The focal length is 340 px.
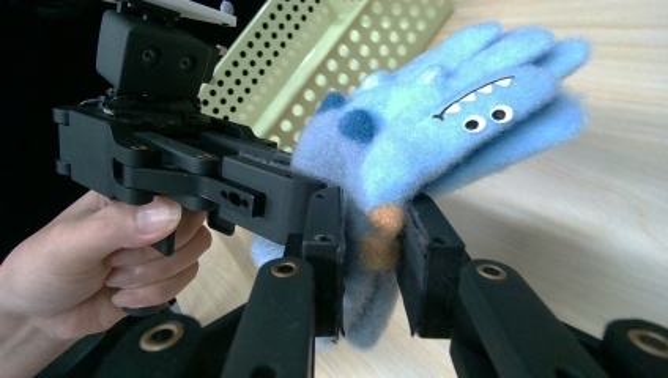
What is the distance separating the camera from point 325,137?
121 millimetres

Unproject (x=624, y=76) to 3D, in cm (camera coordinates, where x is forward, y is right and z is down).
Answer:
(19.8, 17.0, -6.6)

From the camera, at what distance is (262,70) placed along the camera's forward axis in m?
0.438

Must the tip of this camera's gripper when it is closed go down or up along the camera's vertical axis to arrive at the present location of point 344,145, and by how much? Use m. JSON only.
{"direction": "up", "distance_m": 0.021}

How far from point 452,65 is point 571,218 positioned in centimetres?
13.2

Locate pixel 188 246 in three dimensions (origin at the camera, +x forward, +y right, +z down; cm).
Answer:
(19.0, -8.1, 3.2)

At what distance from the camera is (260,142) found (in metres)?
0.177

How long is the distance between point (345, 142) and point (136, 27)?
110mm

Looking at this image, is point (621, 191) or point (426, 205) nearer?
point (426, 205)

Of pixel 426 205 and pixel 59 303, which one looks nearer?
pixel 426 205

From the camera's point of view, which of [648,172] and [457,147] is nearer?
[457,147]

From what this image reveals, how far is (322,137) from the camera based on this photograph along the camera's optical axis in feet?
0.392

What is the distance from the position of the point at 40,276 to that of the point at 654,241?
0.921ft

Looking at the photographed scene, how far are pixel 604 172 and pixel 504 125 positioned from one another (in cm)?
14.2

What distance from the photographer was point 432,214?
0.082 meters

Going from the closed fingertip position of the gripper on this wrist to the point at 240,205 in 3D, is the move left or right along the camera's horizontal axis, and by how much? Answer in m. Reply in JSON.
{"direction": "left", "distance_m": 0.041}

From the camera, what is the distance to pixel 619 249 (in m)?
0.160

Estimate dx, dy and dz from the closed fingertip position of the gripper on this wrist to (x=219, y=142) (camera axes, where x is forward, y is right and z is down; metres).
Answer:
(0.057, -0.065, -0.029)

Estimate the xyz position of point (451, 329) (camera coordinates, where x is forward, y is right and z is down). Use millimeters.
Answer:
(74, 26, 31)

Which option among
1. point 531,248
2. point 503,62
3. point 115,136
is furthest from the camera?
point 531,248

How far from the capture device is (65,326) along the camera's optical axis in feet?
0.584

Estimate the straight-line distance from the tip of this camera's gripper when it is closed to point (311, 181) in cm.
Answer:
1.9

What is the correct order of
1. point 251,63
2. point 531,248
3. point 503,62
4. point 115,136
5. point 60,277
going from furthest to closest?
point 251,63, point 531,248, point 60,277, point 115,136, point 503,62

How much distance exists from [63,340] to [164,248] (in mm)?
100

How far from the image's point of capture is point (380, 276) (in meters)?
0.091

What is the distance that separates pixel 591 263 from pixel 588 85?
0.114 m

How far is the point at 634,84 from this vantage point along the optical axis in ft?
0.633
